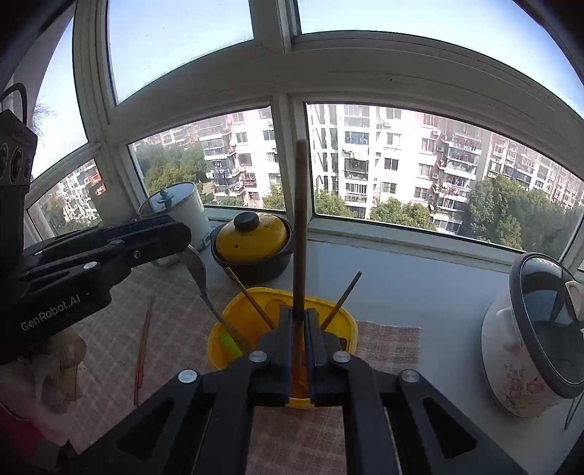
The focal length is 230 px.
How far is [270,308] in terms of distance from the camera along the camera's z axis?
0.27 meters

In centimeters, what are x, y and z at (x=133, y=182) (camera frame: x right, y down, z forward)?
(-63.1, -28.1, 68.4)

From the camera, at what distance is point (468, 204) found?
1.284 ft

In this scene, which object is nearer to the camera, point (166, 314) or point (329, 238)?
point (166, 314)

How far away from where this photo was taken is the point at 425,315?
350 mm

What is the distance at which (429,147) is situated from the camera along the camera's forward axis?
1.156ft

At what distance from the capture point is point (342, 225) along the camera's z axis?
0.54 metres

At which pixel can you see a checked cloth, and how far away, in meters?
(175, 329), 0.379 meters

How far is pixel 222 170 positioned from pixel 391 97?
1.517ft

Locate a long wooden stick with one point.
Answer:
(300, 219)

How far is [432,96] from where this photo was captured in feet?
0.79

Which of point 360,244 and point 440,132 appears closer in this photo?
point 440,132

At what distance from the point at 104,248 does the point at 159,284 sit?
0.47 meters

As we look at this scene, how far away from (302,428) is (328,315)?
17.6 cm

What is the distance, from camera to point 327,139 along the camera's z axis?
423 millimetres

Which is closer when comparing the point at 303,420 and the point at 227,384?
the point at 227,384

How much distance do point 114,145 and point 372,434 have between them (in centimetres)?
97.2

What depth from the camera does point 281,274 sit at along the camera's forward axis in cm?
46.2

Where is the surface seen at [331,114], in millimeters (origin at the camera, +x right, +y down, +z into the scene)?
(75, -278, 381)
